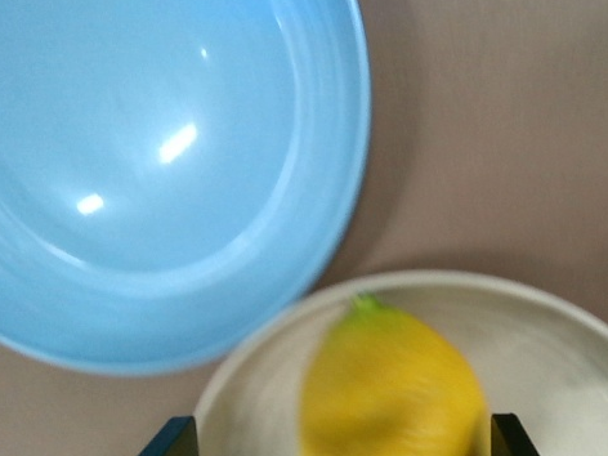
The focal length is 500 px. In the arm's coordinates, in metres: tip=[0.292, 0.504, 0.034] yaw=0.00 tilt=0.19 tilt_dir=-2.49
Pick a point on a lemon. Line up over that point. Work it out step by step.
Lemon: pixel (396, 433)
Spot straight below the gripper: (346, 421)
Offset right in the picture ≈ 0.018 m
Offset up in the picture ≈ 0.003 m
Picture right, in the arm's axes = (cos(yaw), sin(yaw)) = (cos(0.00), sin(0.00)) = (1.000, 0.000)
Picture up, in the arm's axes = (-sin(yaw), cos(yaw)) = (0.000, 1.000)
Move = offset right · picture right + offset up · picture up = 0.018 · (1.000, 0.000) + 0.003 · (0.000, 1.000) = (0.018, 0.003) m
New position = tip + move = (0.292, 0.504) + (0.018, 0.003) = (0.310, 0.507) m
Length of the move = √(0.018² + 0.003²) = 0.018 m
Lined up before the move (within 0.02 m)? 0.018 < 0.02, so yes
